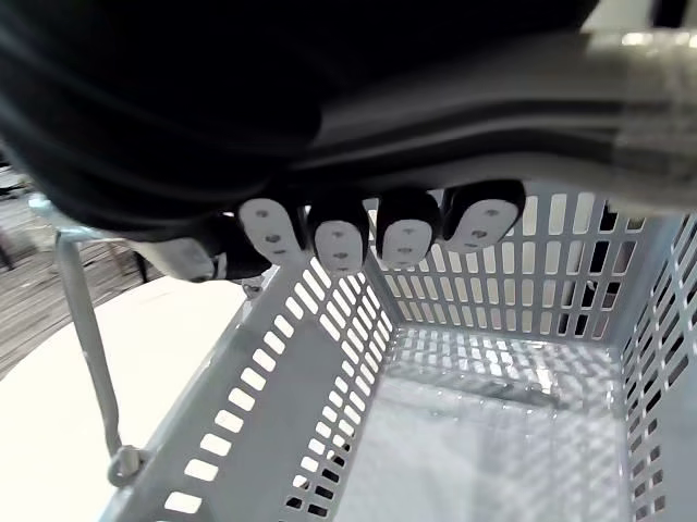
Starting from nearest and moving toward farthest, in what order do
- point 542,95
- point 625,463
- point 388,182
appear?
point 542,95
point 388,182
point 625,463

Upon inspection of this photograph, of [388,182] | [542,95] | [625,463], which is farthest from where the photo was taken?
[625,463]

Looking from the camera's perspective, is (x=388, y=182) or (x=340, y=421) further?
(x=340, y=421)

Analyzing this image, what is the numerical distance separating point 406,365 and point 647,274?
19.7 cm

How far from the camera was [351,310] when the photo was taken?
27.6 centimetres

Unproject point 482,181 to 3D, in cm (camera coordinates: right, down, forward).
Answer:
(2.9, -1.9, 6.7)

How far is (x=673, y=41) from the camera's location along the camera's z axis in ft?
0.13

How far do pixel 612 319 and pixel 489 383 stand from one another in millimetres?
105

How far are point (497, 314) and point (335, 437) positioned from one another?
173 mm

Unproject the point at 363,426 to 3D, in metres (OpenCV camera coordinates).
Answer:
(0.021, 0.134, 0.288)

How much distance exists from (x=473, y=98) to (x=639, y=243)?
0.22m

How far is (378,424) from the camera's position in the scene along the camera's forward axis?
0.29 metres

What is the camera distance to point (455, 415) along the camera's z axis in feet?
0.92

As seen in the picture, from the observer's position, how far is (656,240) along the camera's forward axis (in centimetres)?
19.4

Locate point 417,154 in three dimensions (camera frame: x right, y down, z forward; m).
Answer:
(0.015, -0.023, 0.063)

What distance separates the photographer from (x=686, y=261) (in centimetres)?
17.2

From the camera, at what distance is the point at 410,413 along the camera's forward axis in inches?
11.54

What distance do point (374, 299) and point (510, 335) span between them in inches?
5.10

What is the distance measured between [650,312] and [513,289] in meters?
0.08

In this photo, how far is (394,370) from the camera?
0.33m

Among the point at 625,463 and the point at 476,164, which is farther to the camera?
the point at 625,463

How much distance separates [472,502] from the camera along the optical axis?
0.772ft
